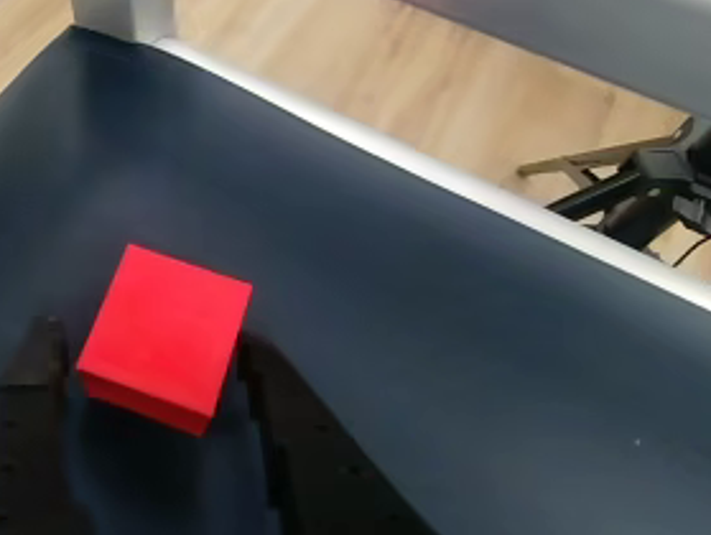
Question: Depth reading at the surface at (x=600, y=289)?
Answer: approximately 0.21 m

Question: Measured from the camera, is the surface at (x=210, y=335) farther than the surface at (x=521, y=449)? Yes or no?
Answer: no

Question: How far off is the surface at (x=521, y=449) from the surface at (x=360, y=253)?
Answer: approximately 0.06 m

